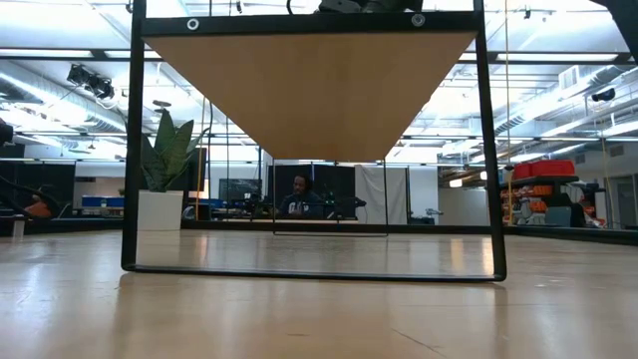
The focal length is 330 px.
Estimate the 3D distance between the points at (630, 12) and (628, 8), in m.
0.006
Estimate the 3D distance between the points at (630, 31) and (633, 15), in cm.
2.0
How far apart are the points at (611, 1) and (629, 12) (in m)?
0.030
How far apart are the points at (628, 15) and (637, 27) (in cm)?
2.0
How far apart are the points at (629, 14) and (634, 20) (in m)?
0.011
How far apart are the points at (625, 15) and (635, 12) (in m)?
0.015
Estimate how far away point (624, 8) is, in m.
0.412
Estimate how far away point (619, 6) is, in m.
0.418
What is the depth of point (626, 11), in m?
0.411
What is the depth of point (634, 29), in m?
0.409
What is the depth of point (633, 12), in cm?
40.2
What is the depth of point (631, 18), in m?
0.408
